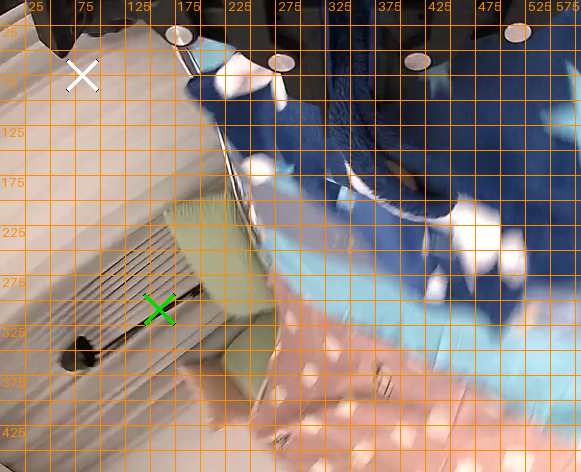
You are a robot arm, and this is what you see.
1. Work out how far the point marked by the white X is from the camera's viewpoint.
About 96.1 centimeters
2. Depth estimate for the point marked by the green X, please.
About 133.7 centimeters
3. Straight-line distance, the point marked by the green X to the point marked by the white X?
About 99.2 centimeters
